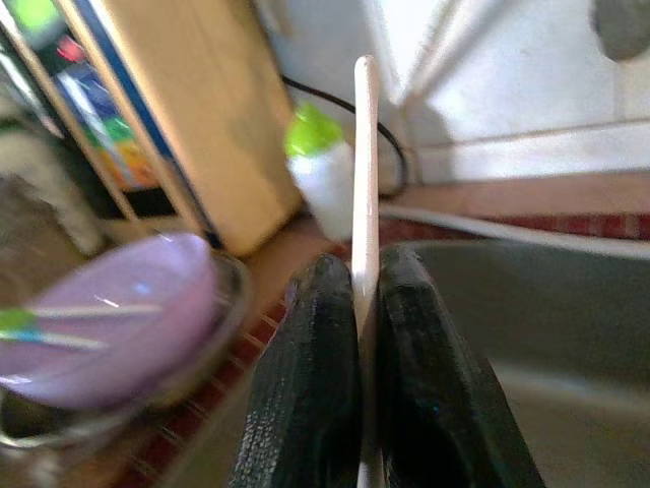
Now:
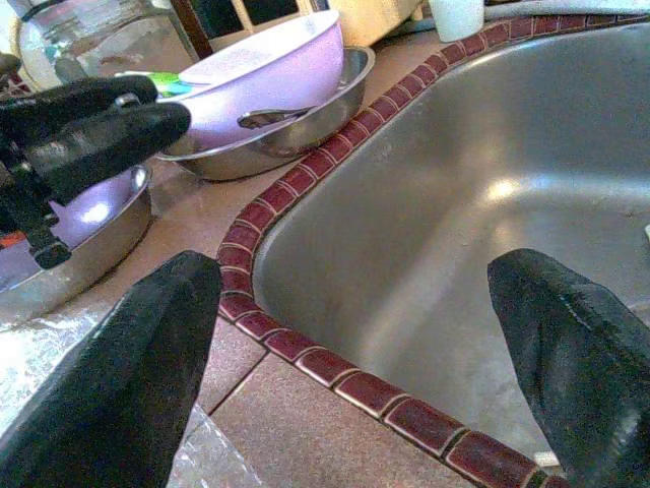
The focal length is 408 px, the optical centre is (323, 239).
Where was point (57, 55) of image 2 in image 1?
out of view
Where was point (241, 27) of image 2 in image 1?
[125, 218]
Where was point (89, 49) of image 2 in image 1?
out of view
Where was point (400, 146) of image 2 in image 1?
hidden
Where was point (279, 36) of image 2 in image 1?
[154, 248]
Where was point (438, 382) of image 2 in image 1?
out of view
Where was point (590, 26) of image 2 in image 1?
[455, 237]
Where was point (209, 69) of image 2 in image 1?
[74, 289]
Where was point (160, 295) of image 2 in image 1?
on the gripper
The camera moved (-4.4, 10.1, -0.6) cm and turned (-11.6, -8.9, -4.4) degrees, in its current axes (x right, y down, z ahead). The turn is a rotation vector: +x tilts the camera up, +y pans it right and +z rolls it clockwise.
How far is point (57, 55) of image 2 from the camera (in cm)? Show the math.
Match in image 1: out of view, so can't triangulate
Estimated depth ≈ 39.9 cm
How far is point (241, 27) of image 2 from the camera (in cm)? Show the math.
Match in image 1: (125, 218)
Lens distortion: small
Without the rotation = (125, 218) rotated by (11.6, 8.9, 4.4) degrees = (198, 124)
Disparity in y = 124 − 27 = 97 px
Pixels from centre = 124 − 239 = -115 px
Depth = (focal length × move down − pixels from centre × move ahead) / disparity = (408 × 10.1 − (-115) × (-0.6)) / 97 = (4120.8 − 69) / 97 = 4051.8 / 97 = 41.8 cm
